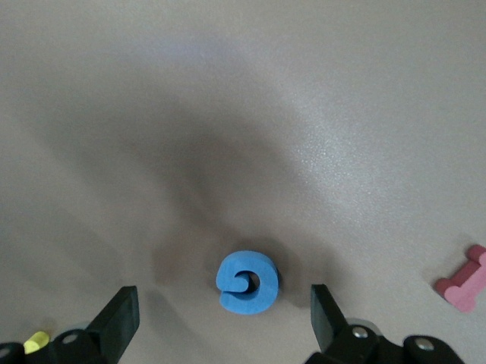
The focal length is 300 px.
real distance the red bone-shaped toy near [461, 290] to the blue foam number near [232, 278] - 112 millimeters
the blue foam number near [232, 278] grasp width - 30 millimeters
